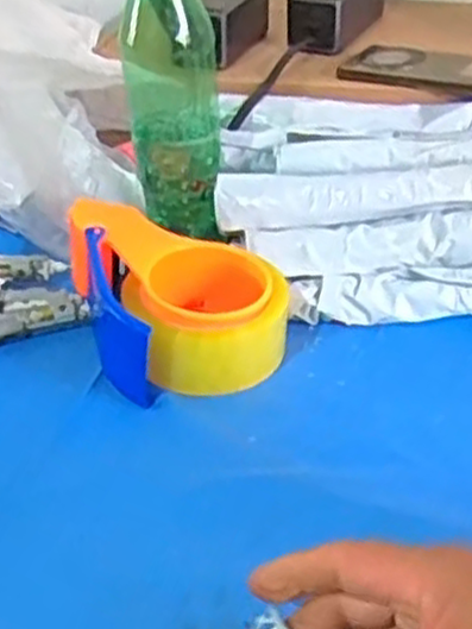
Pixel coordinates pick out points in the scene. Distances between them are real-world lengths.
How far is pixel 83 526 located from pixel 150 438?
2.82 inches

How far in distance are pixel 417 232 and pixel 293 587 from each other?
0.305 meters

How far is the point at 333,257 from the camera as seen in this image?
0.578 metres

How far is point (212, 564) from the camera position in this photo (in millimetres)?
410

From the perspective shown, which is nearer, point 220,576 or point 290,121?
point 220,576

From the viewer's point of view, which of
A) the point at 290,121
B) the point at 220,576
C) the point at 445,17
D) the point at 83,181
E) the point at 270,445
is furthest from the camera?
the point at 445,17

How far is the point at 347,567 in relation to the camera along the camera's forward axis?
33.1cm

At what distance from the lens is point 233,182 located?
1.978ft

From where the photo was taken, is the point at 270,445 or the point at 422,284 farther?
the point at 422,284

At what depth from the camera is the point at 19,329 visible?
22.67 inches

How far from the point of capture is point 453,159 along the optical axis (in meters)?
0.606

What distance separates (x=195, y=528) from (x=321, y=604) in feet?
0.335

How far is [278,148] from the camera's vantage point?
63.1 cm

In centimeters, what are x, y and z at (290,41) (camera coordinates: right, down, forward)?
(5.0, -24.5, 81.0)

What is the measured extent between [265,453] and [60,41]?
1.451 feet

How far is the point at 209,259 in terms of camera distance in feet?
1.822

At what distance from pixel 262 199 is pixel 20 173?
0.644ft

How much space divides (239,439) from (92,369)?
0.121 metres

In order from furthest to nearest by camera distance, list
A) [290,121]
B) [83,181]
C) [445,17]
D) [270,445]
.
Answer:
[445,17]
[290,121]
[83,181]
[270,445]

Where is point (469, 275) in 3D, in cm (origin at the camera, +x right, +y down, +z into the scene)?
(15.5, -2.5, 57.2)

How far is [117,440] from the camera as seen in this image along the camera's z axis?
1.628 ft

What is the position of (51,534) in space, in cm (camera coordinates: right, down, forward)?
(-9.6, 11.5, 43.8)
